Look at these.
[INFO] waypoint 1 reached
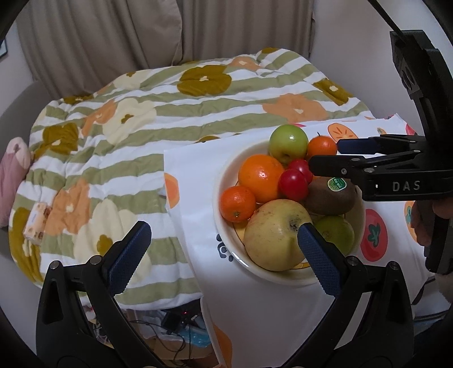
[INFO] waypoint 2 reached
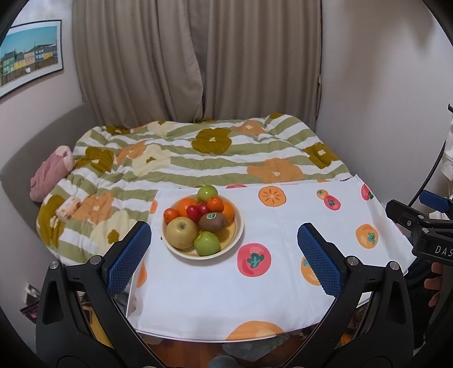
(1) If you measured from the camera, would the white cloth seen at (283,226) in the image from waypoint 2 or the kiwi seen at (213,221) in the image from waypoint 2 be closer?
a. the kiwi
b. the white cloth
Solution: a
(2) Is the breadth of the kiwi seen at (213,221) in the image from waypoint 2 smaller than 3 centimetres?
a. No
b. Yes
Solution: a
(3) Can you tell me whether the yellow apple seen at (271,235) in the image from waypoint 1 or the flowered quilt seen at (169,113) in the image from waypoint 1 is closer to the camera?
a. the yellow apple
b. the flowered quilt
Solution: a
